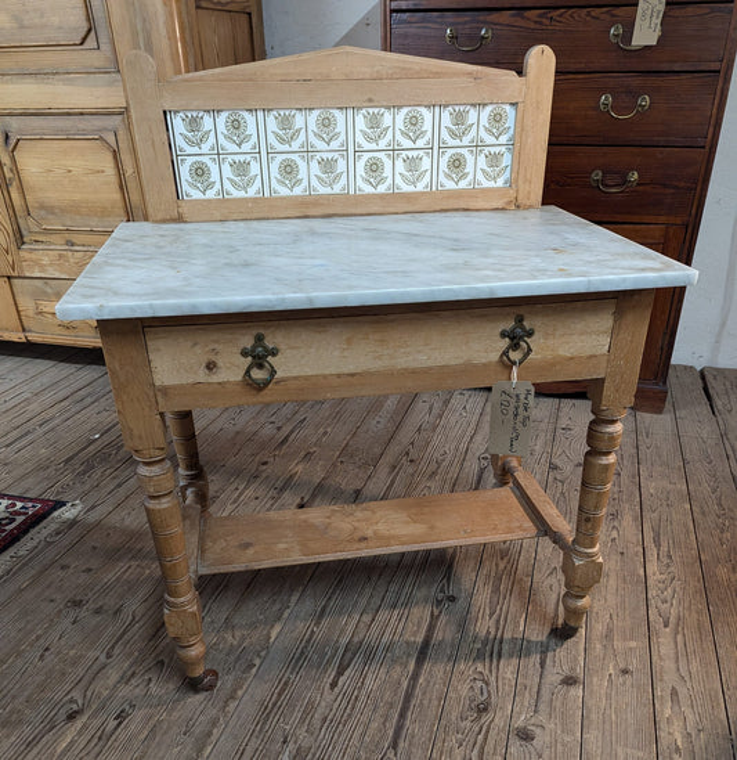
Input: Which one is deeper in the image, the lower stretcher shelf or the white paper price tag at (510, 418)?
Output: The lower stretcher shelf
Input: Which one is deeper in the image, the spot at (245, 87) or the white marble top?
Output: The spot at (245, 87)
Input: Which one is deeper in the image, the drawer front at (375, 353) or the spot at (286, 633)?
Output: The spot at (286, 633)
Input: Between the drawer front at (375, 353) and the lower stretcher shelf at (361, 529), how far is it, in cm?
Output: Around 38 centimetres
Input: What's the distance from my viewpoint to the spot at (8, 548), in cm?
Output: Around 167 centimetres
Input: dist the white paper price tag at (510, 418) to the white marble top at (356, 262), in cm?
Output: Around 29 centimetres
